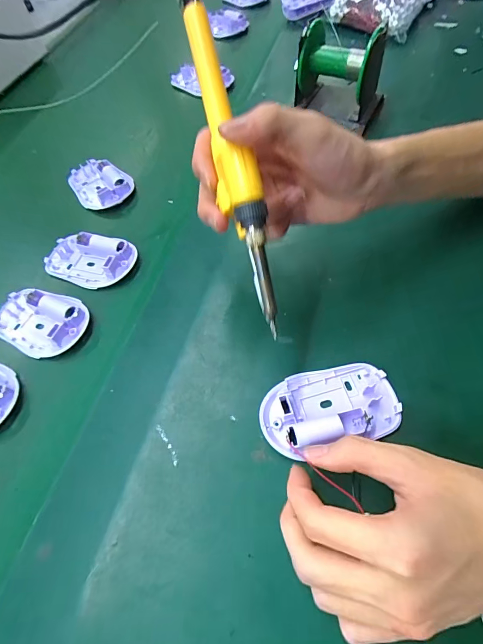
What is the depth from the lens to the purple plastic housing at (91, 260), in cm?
35.8
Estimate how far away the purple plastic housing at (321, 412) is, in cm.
26.2
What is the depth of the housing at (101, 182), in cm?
42.4
